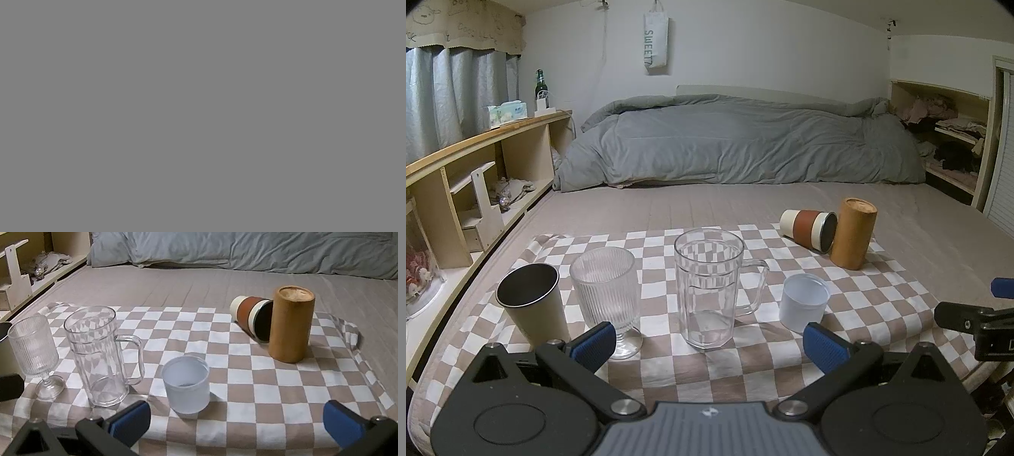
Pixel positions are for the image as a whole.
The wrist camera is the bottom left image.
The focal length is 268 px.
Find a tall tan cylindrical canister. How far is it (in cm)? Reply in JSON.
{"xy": [291, 327], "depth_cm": 43.2}
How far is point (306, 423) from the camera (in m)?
0.349
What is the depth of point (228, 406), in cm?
37.3
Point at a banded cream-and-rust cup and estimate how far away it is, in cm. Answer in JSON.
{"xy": [251, 317], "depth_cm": 49.0}
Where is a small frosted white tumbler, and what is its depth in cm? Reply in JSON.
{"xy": [185, 389], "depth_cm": 33.2}
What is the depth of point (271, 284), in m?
1.011
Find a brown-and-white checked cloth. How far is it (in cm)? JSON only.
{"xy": [269, 392], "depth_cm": 39.8}
